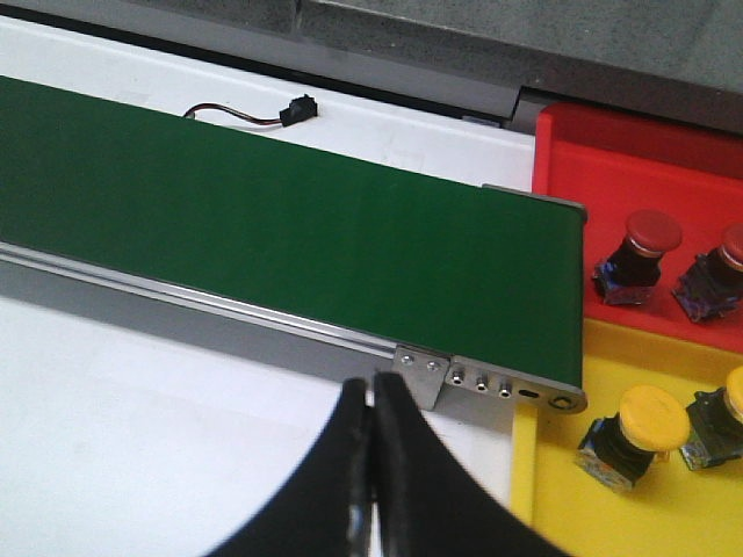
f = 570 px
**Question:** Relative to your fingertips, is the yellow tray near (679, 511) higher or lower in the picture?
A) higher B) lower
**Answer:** B

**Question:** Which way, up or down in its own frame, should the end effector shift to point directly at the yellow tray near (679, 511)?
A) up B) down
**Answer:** B

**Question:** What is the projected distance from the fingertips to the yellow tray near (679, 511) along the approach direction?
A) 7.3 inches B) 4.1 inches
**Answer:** A

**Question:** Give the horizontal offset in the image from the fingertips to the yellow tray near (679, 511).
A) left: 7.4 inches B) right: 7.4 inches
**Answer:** B

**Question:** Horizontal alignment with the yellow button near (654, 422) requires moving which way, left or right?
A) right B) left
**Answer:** A

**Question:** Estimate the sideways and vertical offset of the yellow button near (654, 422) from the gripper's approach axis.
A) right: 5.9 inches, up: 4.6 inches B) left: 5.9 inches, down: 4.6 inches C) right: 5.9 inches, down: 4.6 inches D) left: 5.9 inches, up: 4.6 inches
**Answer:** C

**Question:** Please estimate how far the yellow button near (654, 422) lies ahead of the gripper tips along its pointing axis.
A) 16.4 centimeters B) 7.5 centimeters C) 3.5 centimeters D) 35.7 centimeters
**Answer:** A

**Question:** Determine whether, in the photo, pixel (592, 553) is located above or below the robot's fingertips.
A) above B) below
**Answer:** B

